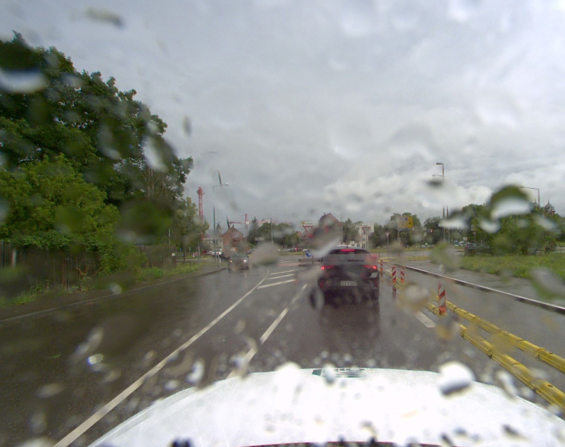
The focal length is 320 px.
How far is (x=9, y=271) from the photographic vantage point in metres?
12.2

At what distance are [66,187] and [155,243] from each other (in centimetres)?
658

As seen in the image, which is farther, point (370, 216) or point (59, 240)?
point (370, 216)

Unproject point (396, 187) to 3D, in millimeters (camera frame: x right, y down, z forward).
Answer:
(11197, -3478, 30143)

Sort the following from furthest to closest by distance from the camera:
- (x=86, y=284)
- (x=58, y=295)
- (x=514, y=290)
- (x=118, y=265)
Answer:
(x=118, y=265), (x=86, y=284), (x=58, y=295), (x=514, y=290)

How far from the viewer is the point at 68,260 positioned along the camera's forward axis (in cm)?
1506

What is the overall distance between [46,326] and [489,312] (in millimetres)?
14768

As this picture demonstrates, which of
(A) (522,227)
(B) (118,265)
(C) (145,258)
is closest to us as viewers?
(B) (118,265)

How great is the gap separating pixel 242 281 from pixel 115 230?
11661 mm

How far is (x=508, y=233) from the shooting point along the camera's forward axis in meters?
26.2

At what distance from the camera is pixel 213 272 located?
26.0 metres

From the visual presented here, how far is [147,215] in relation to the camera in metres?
24.5

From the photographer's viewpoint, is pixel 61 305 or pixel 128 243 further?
pixel 128 243

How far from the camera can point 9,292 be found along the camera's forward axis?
12205 mm

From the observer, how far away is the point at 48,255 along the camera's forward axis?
1390 centimetres

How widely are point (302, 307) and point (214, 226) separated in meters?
34.6

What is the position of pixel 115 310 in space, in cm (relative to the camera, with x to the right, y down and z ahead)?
(-797, 429, 1713)

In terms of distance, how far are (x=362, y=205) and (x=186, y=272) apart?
14.8 m

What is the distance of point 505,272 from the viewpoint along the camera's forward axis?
12.6 metres

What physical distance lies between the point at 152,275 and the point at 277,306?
1376 cm

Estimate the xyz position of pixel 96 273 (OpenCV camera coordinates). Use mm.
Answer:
(-8178, 2293, 15959)

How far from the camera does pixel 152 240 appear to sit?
23843 millimetres
